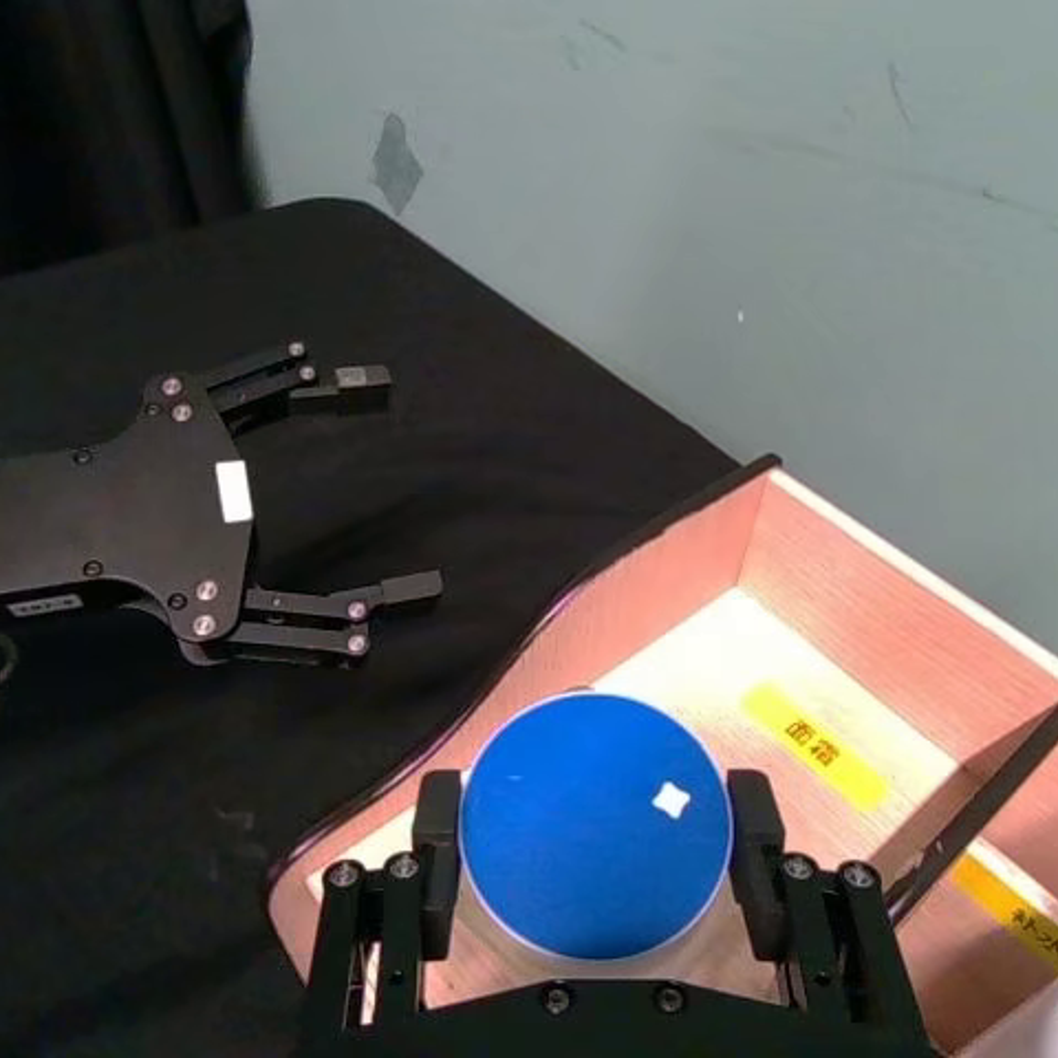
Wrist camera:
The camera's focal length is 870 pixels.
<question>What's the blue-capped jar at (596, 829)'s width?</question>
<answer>around 46 millimeters</answer>
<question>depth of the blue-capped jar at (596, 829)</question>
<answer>around 147 millimeters</answer>
